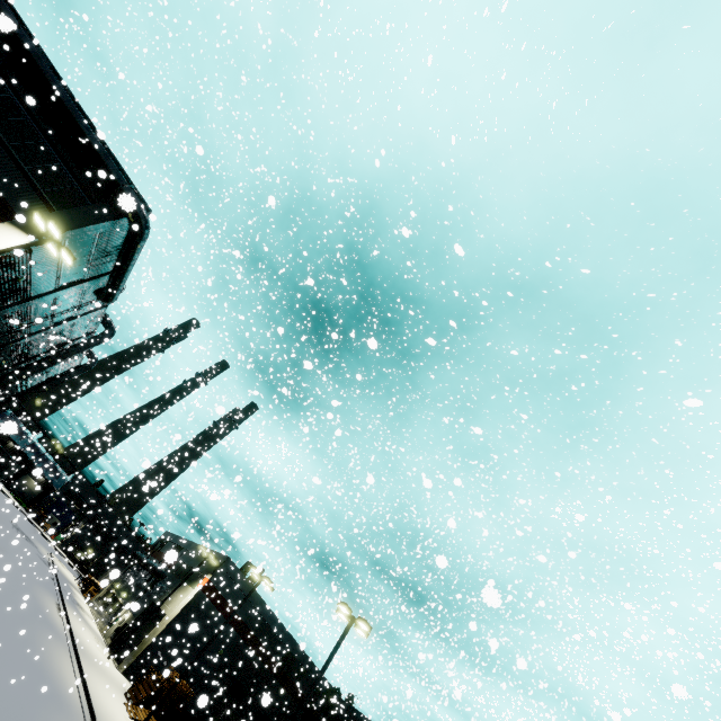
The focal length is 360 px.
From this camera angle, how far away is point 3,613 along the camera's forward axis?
58.8 feet

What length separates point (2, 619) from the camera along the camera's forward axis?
56.5ft

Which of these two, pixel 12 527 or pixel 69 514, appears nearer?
pixel 12 527

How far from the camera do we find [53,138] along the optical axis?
705 inches

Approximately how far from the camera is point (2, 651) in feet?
47.6

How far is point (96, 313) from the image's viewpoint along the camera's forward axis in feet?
104

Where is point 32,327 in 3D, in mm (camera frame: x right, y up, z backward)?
(-24382, 2467, -26766)

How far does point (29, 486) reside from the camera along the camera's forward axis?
77.9 m

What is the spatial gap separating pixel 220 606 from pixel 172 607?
423cm

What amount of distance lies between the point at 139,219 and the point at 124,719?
27.7m

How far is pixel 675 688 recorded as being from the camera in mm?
3547

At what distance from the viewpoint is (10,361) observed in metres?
31.3

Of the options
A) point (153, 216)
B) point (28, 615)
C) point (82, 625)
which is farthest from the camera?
point (82, 625)

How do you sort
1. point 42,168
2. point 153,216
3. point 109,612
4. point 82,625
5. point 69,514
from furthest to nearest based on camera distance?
point 69,514, point 109,612, point 82,625, point 42,168, point 153,216

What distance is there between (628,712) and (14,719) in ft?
57.0

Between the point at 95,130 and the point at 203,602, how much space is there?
37.4 meters

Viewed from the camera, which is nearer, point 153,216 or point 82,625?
point 153,216

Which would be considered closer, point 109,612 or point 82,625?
point 82,625

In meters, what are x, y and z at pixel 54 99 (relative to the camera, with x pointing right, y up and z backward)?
(-13.60, 11.60, -16.03)

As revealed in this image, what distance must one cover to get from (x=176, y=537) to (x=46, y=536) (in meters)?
35.9

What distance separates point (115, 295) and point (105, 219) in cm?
912

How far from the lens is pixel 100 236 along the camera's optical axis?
65.4 feet

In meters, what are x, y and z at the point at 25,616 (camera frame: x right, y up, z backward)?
(-19.00, -14.53, -20.44)
